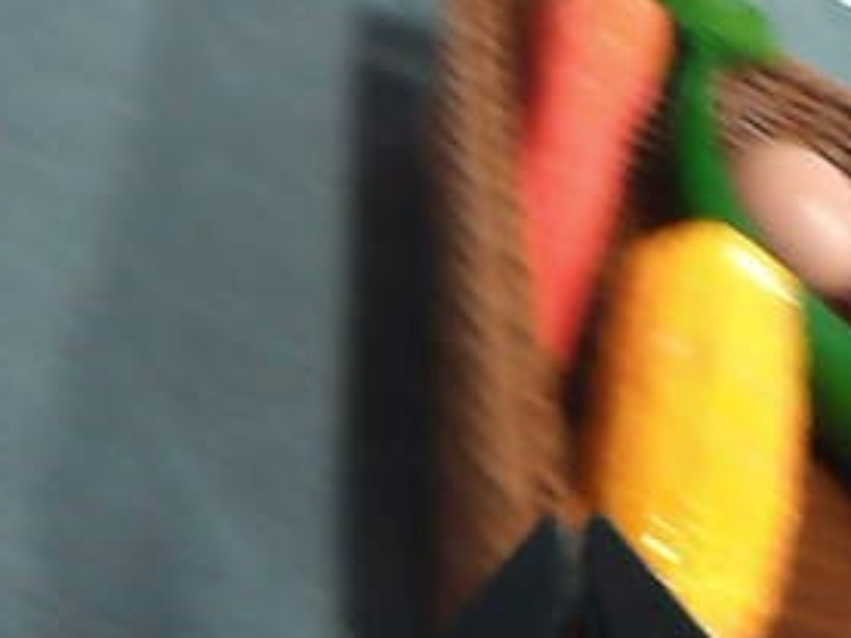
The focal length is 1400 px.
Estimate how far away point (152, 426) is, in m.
0.29
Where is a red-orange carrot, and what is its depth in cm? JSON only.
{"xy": [602, 35], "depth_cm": 39.1}
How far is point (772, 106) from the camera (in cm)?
48.2
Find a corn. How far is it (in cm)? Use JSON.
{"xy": [698, 389], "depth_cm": 30.1}
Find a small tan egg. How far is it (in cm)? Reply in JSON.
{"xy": [809, 211], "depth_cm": 44.0}
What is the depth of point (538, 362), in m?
0.26
